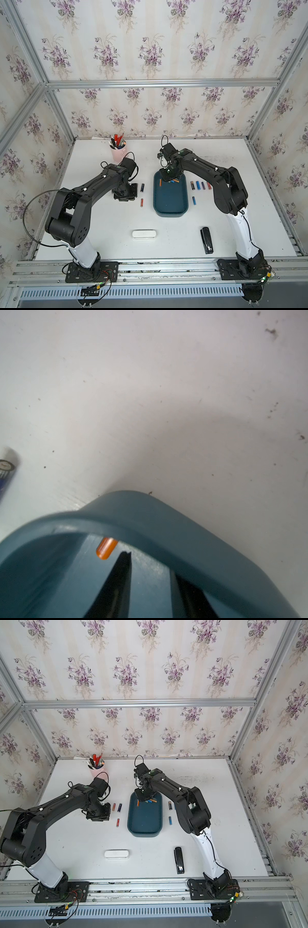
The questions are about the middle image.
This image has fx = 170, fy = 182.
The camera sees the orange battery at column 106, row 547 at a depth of one hundred twenty millimetres.
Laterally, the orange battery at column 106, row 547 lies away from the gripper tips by twenty-eight millimetres left.
